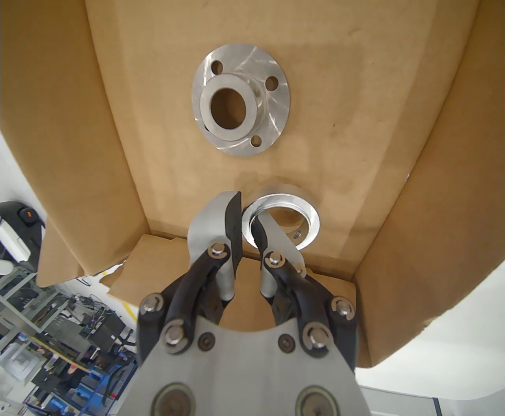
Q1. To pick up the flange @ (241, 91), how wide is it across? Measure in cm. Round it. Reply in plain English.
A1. A gripper closing on the flange @ (241, 91) needs an opening of about 5 centimetres.

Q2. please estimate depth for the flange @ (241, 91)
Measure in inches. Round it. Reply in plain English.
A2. The estimated depth of the flange @ (241, 91) from the camera is 3 inches.

